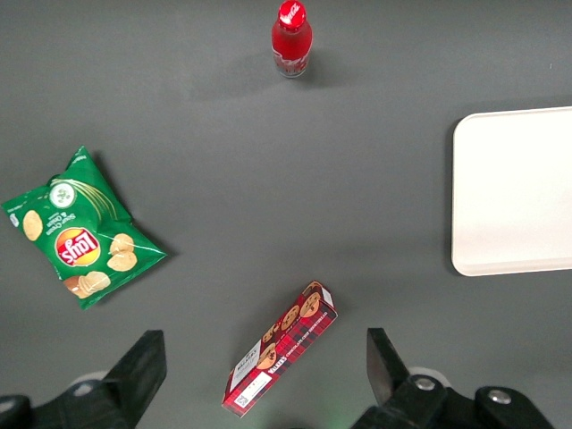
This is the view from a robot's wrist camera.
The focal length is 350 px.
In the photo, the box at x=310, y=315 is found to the right of the gripper.
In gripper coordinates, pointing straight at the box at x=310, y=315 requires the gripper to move down.
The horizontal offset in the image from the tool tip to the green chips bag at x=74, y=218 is 11.6 inches left.
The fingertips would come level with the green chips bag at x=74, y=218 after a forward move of 13.3 inches.
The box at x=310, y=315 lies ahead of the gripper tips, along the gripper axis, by 12.8 inches.
